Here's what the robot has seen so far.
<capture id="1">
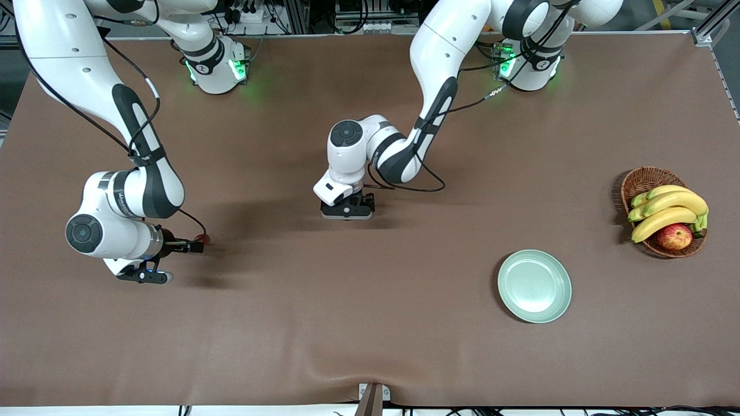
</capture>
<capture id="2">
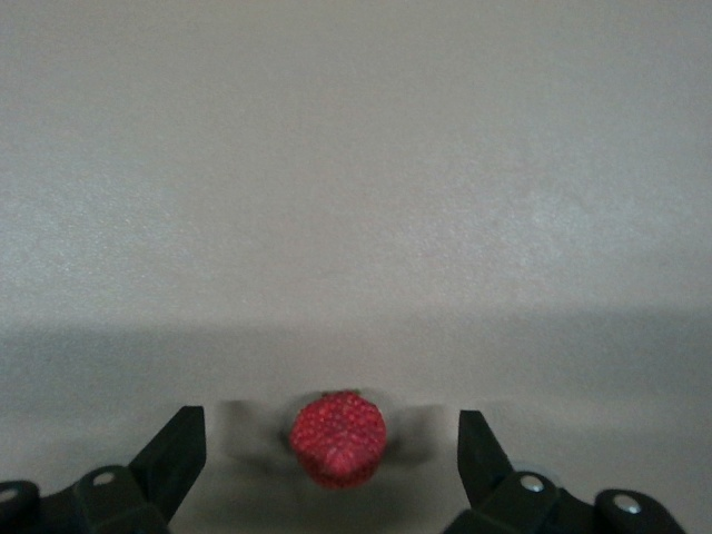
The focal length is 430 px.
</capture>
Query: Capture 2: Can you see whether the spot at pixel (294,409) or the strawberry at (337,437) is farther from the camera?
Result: the spot at pixel (294,409)
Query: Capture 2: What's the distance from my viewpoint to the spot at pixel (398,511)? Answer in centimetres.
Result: approximately 15.8 centimetres
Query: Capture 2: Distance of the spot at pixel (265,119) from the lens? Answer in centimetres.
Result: approximately 16.3 centimetres
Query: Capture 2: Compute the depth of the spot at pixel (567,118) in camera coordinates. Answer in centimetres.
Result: approximately 17.0 centimetres
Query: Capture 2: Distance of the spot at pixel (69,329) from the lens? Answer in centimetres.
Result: approximately 15.3 centimetres
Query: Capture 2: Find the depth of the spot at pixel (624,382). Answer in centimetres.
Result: approximately 16.6 centimetres
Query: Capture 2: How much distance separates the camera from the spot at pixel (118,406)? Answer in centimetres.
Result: approximately 15.3 centimetres
